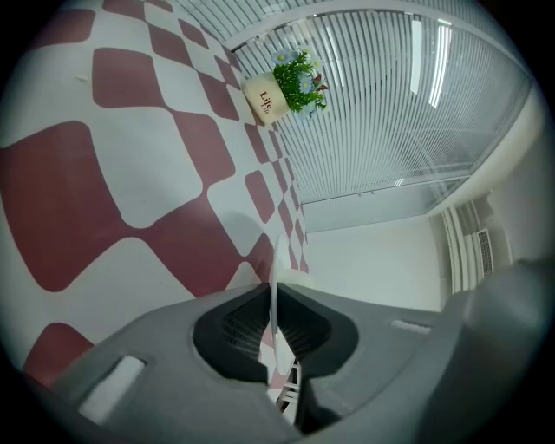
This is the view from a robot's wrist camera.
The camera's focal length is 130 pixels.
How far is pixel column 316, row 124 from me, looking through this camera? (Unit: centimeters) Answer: 46.3
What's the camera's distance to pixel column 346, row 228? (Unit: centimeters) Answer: 203.4
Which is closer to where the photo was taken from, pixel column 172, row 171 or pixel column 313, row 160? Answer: pixel column 172, row 171
